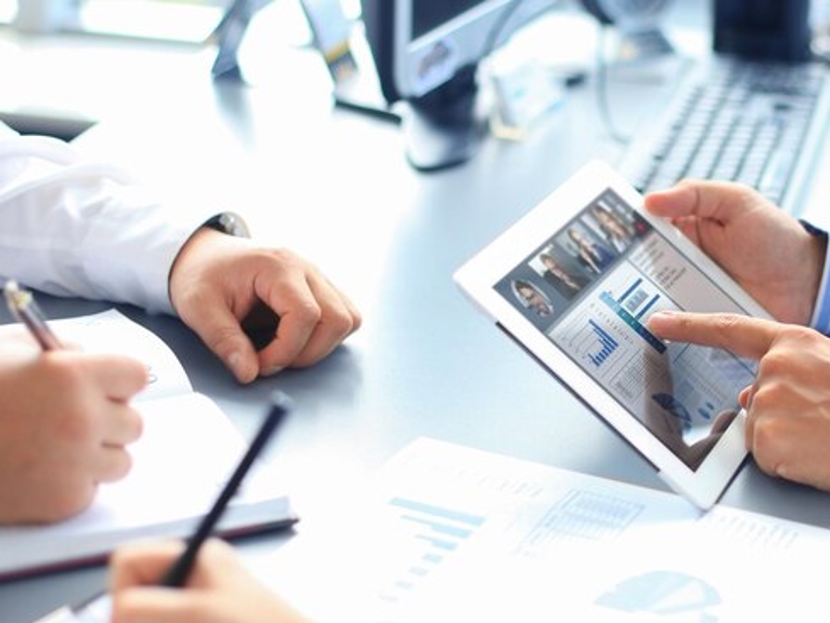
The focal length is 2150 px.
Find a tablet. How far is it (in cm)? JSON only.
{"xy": [605, 316], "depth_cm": 122.9}
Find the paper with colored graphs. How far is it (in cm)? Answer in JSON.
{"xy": [594, 562], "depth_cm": 110.3}
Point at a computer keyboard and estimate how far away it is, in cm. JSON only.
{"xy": [739, 128], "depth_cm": 163.2}
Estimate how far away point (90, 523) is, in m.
1.095
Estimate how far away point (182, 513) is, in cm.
110.1
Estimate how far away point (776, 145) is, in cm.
160.1
